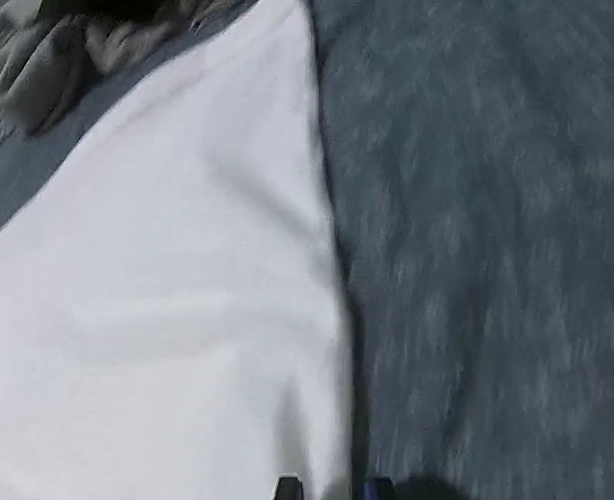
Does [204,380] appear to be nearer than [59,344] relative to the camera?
Yes

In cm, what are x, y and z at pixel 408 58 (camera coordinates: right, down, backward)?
(4.3, -8.8, -19.8)

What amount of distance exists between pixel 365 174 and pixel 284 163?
0.04 m

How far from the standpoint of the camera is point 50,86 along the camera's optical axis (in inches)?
17.22

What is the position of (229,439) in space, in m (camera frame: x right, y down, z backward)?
(-0.028, 0.066, -0.158)

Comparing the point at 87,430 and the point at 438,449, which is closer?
the point at 438,449

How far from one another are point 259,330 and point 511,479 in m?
0.10

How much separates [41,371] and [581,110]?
310mm

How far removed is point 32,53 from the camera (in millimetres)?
407

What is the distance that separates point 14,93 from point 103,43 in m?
0.12

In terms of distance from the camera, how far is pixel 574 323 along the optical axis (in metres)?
0.12

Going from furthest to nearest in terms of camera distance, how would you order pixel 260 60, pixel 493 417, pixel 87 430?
pixel 260 60, pixel 87 430, pixel 493 417

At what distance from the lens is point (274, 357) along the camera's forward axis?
164 mm

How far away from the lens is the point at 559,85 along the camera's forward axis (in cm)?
14.9

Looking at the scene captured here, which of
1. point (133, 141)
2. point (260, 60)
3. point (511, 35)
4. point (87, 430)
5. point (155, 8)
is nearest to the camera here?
point (511, 35)

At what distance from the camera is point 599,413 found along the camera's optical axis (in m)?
0.10

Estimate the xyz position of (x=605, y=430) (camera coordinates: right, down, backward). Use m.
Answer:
(0.076, 0.042, -0.096)

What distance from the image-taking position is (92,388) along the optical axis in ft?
0.71

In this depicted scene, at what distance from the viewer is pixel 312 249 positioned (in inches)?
6.95

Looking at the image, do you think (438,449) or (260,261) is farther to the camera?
(260,261)

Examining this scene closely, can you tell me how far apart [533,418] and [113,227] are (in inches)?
9.32

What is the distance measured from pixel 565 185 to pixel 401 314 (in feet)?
0.23

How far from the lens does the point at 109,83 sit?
1.440ft
